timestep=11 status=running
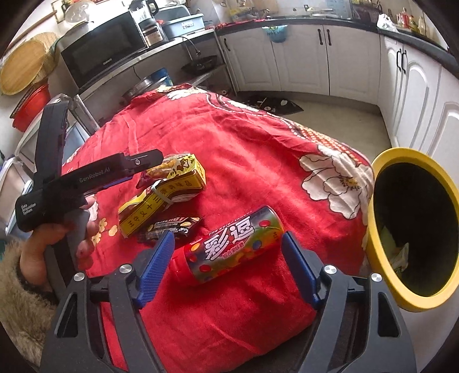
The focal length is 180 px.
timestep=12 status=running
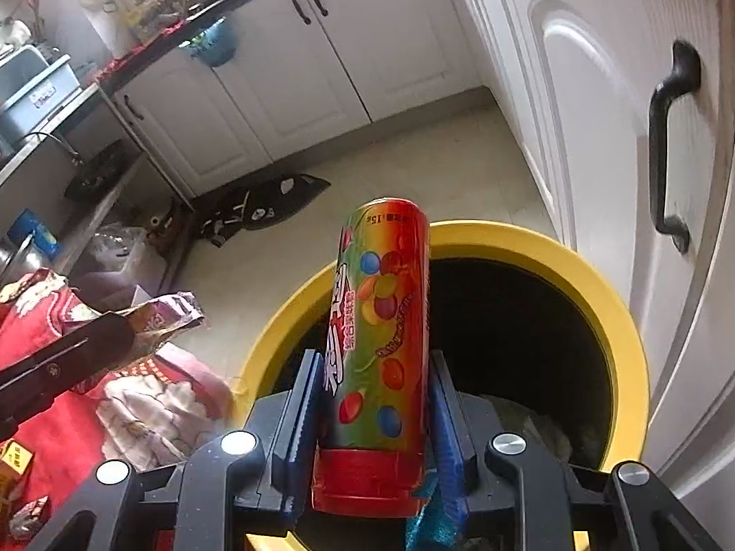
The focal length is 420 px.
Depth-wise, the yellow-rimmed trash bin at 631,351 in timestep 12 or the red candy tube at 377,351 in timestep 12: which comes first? The red candy tube.
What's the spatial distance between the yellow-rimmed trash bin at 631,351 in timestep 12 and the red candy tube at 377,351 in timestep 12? 16.4 centimetres.
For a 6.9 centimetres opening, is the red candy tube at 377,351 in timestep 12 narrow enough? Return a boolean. True
